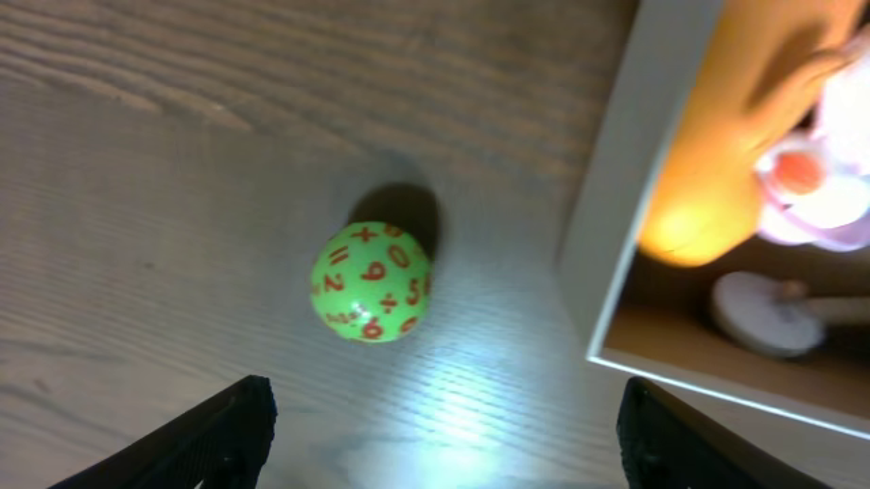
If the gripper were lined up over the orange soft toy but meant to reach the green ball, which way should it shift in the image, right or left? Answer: Left
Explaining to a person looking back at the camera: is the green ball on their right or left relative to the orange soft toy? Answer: Right
